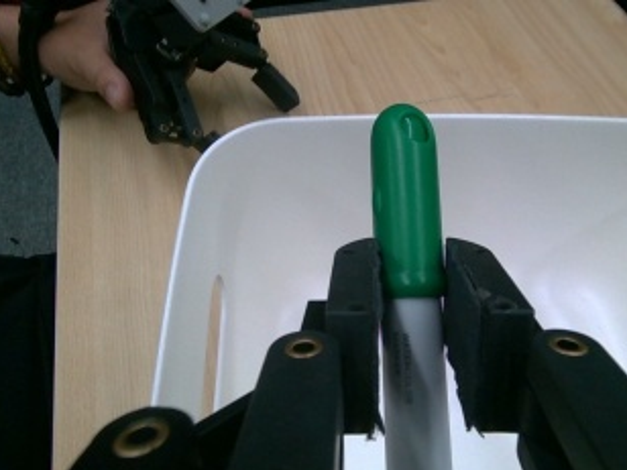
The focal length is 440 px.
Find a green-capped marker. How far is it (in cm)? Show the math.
Location: (408, 192)
Edges: (372, 202), (437, 199)
Apparent size = √((437 − 372)² + (202 − 199)²) = 65 px
True size ≈ 1.6 cm
Depth = focal length × true size / apparent size = 440 × 1.6 / 65 = 10.8 cm
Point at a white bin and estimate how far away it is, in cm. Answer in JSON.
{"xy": [603, 192], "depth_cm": 23.9}
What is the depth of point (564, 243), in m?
0.281
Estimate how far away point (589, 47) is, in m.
0.473
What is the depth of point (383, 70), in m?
0.425
